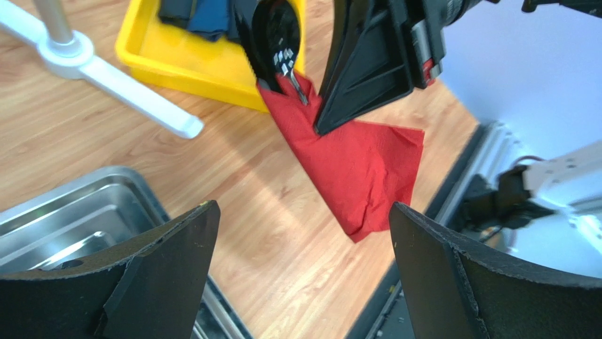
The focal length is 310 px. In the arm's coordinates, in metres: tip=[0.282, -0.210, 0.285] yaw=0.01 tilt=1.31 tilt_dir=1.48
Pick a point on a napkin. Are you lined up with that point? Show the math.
Napkin: at (361, 162)
Spot straight below the gripper: (223, 270)
Error right in the picture ≈ 0.084 m
Error up in the picture ≈ 0.076 m
Picture right, in the arm's axes = (cos(yaw), sin(yaw)) = (cos(0.01), sin(0.01)) = (1.000, 0.010)
Picture up, in the arm's axes = (-sin(yaw), cos(yaw)) = (-0.010, 1.000)
Move = error right * picture right + error up * picture up = 0.084 * (1.000, 0.010) + 0.076 * (-0.010, 1.000) = (0.083, 0.077) m
Target = tip + move = (0.282, -0.210) + (0.083, 0.077) = (0.365, -0.133) m
Distance to move = sqrt(0.083^2 + 0.077^2) = 0.113 m
Lined up (within 0.02 m)? 0.113 >= 0.02, so no
